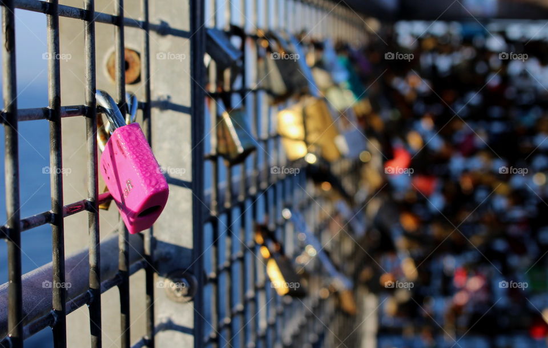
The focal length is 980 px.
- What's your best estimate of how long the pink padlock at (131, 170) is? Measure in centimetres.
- Maybe 6.4 cm.
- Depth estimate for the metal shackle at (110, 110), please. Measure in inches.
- 18.3 in, roughly.
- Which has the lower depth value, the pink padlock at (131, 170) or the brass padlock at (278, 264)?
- It looks like the pink padlock is nearer.
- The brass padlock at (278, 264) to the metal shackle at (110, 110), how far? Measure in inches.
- My estimate is 14.9 in.
